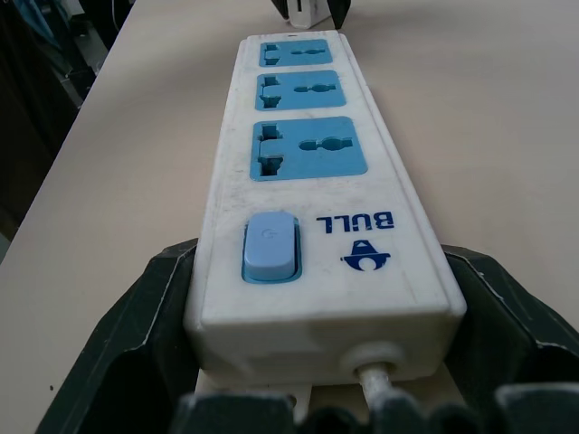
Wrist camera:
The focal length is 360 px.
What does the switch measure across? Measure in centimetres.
1.0 centimeters
